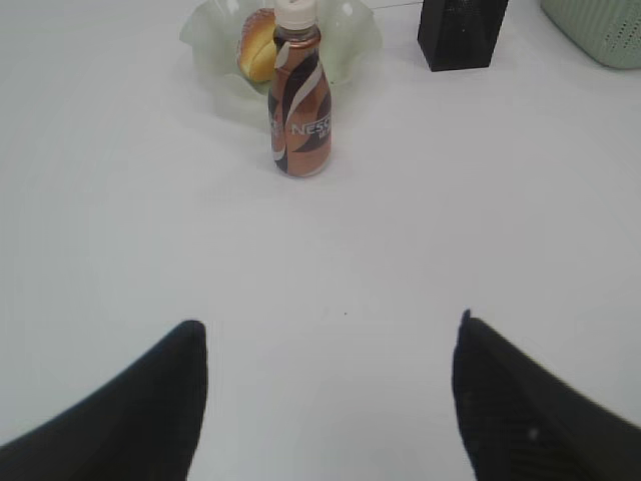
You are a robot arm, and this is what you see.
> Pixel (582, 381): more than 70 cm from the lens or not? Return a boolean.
False
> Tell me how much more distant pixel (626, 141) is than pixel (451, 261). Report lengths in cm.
9.0 cm.
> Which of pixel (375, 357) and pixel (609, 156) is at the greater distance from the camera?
Pixel (609, 156).
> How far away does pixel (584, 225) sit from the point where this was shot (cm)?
44.5 cm.
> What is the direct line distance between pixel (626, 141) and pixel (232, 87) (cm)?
41.4 cm.
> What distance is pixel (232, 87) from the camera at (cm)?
53.1 cm.
